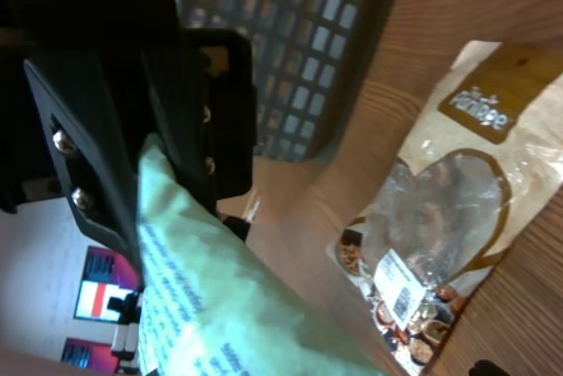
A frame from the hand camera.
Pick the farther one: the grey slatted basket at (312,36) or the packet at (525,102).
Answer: the grey slatted basket
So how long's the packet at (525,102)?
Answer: 0.215 meters
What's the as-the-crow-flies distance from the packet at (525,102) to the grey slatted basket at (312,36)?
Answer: 0.312 meters
